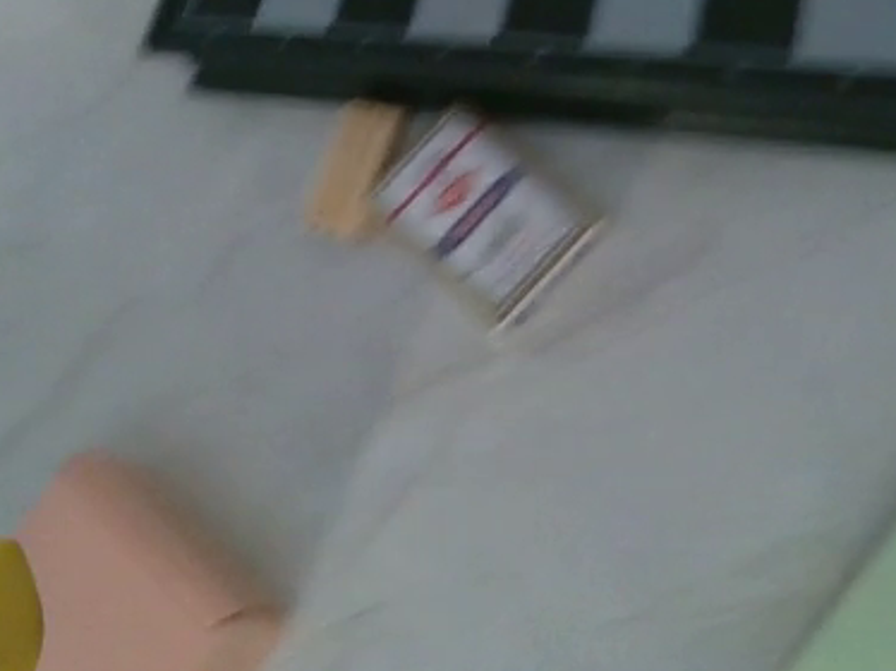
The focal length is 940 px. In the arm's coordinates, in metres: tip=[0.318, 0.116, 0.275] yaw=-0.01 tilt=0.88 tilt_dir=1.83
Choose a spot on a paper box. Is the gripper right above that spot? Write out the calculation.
Paper box: at (123, 612)
Where the gripper would land: (735, 593)
Gap right in the image ≈ -0.219 m
Gap up in the image ≈ -0.004 m
Image right, in the arm's axes = (cos(yaw), sin(yaw)) = (cos(-0.01), sin(-0.01)) = (1.000, -0.010)
Image up, in the arm's axes = (-sin(yaw), cos(yaw)) = (0.010, 1.000)
Move = gap right × image right + gap up × image up = -0.219 × (1.000, -0.010) + (-0.004) × (0.010, 1.000) = (-0.219, -0.002) m
Target = tip + move = (0.318, 0.116) + (-0.219, -0.002) = (0.099, 0.114) m
Distance to move = √((-0.219)² + (-0.002)²) = 0.219 m
Lined up (within 0.02 m)? 0.219 ≥ 0.02, so no
